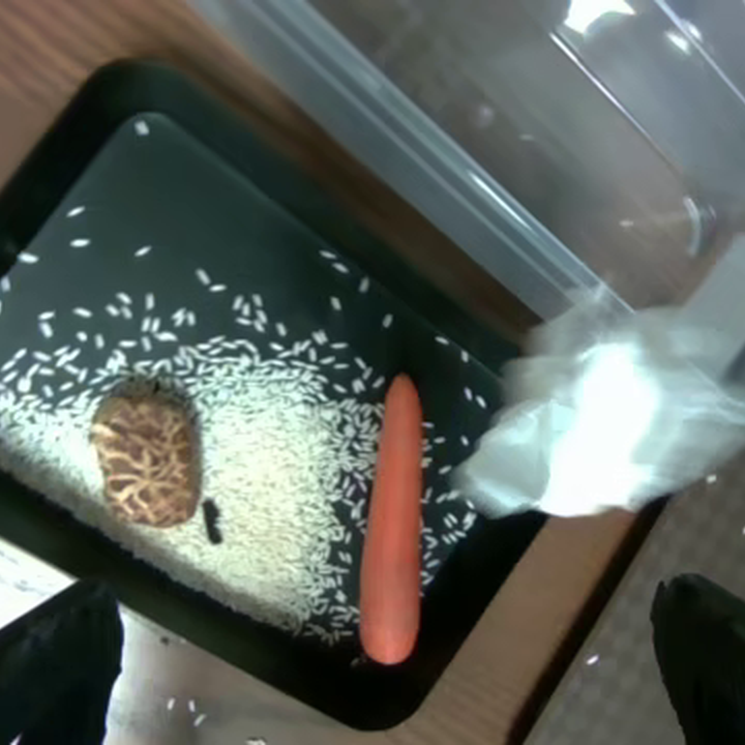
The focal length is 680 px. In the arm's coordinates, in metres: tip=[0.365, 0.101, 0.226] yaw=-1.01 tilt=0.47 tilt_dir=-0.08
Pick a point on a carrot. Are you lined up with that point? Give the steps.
Carrot: at (392, 557)
Where the gripper would land: (244, 404)
Error right in the image: about 0.066 m
Error up in the image: about -0.072 m
Image right, in the arm's axes = (cos(yaw), sin(yaw)) = (cos(-1.01), sin(-1.01)) = (0.532, -0.847)
Image up, in the arm's axes = (-sin(yaw), cos(yaw)) = (0.847, 0.532)
Move = error right * image right + error up * image up = 0.066 * (0.532, -0.847) + (-0.072) * (0.847, 0.532) = (-0.026, -0.094) m
New position = tip + move = (0.365, 0.101) + (-0.026, -0.094) = (0.339, 0.007) m
Distance to move = sqrt((-0.026)^2 + (-0.094)^2) = 0.098 m
Lined up (within 0.02 m)? 0.098 >= 0.02, so no
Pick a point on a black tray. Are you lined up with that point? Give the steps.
Black tray: at (369, 694)
Where the gripper would land: (244, 404)
Error right in the image: about 0.057 m
Error up in the image: about -0.146 m
Image right, in the arm's axes = (cos(yaw), sin(yaw)) = (cos(-1.01), sin(-1.01)) = (0.532, -0.847)
Image up, in the arm's axes = (-sin(yaw), cos(yaw)) = (0.847, 0.532)
Move = error right * image right + error up * image up = 0.057 * (0.532, -0.847) + (-0.146) * (0.847, 0.532) = (-0.093, -0.126) m
New position = tip + move = (0.365, 0.101) + (-0.093, -0.126) = (0.272, -0.025) m
Distance to move = sqrt((-0.093)^2 + (-0.126)^2) = 0.157 m
Lined up (within 0.02 m)? 0.157 >= 0.02, so no
